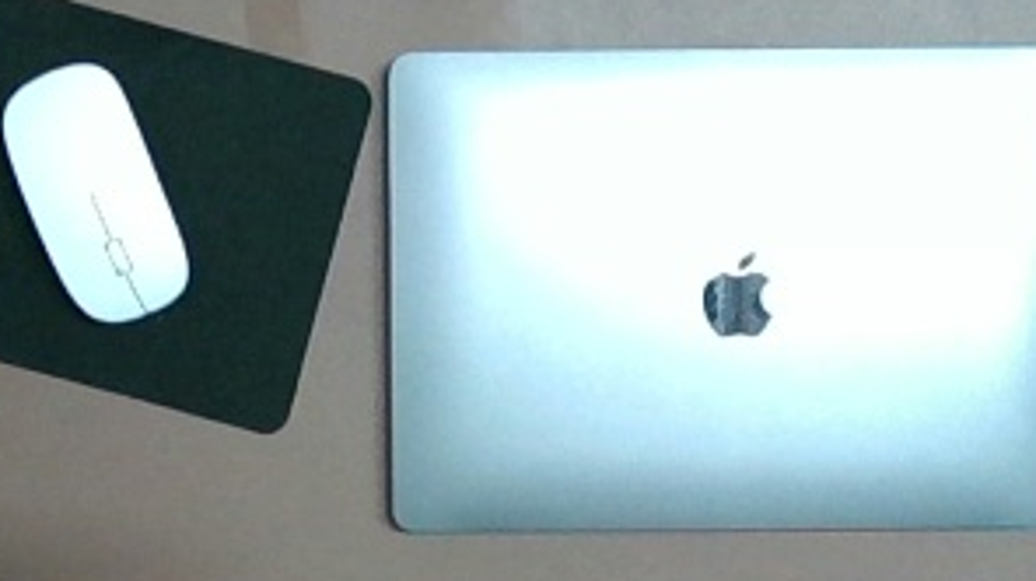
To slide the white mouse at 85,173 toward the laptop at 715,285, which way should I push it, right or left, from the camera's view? right
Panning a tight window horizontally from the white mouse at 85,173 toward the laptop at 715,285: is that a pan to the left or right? right
